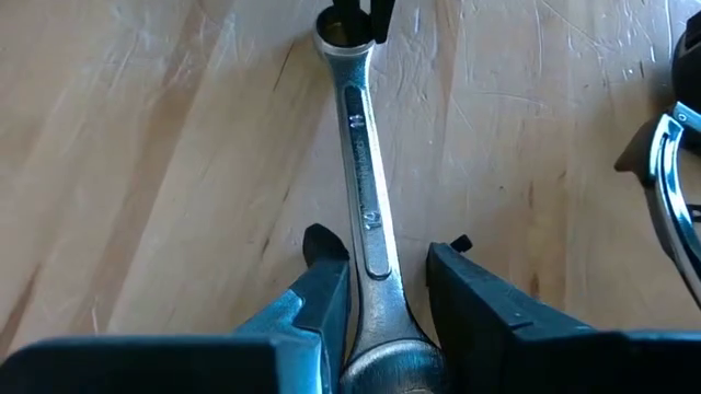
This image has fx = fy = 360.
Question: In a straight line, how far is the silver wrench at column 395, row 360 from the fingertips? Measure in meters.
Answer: About 0.036 m

